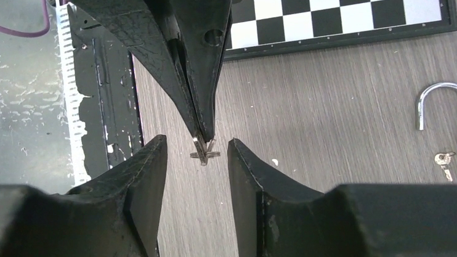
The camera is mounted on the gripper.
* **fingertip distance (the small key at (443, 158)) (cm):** 34.3
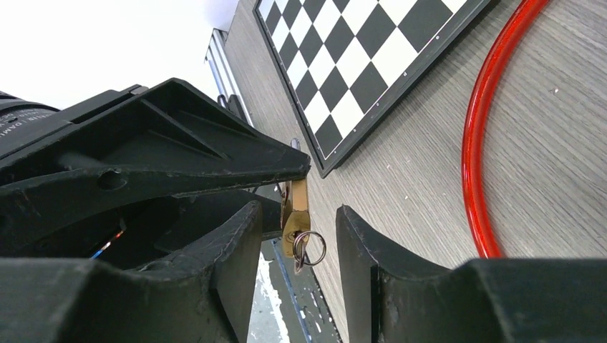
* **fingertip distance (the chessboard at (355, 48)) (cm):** 20.9
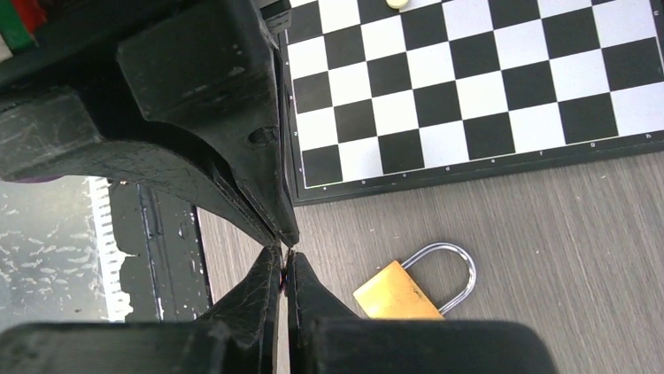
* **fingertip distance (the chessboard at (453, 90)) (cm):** 25.4
